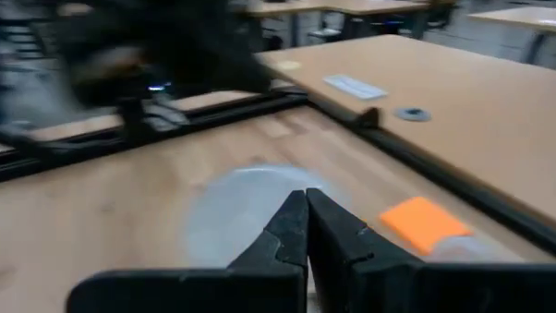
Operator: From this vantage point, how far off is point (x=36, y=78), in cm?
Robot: ~288.4 cm.
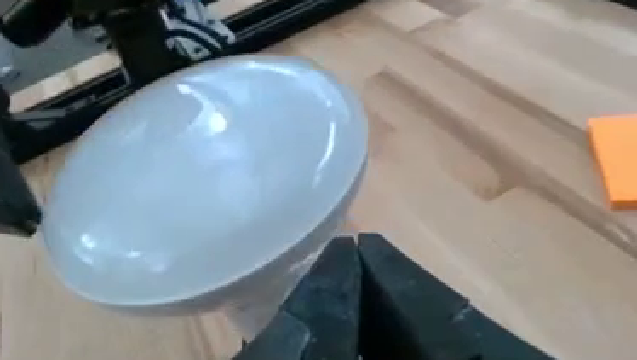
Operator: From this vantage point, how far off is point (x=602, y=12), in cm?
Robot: ~46.1 cm.
